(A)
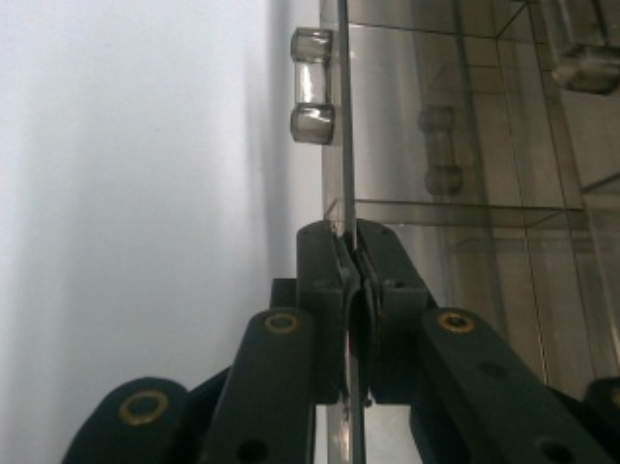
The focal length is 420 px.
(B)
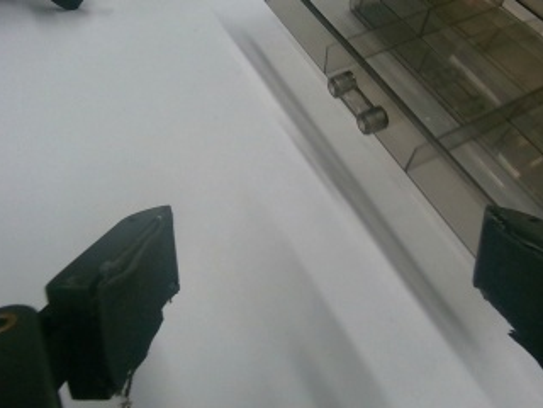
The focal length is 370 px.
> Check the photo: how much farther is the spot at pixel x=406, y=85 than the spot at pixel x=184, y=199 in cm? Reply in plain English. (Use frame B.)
The extra depth of the spot at pixel x=406, y=85 over the spot at pixel x=184, y=199 is 5.2 cm.
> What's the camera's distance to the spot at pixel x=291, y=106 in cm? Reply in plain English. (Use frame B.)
From where the picture was taken, the spot at pixel x=291, y=106 is about 22.6 cm away.
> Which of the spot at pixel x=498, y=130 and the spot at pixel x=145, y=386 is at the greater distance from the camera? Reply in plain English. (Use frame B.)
Depth comparison of the spot at pixel x=498, y=130 and the spot at pixel x=145, y=386: the farther is the spot at pixel x=498, y=130.
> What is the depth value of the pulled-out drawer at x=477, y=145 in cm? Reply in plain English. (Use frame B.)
The distance from the camera to the pulled-out drawer at x=477, y=145 is 20.9 cm.
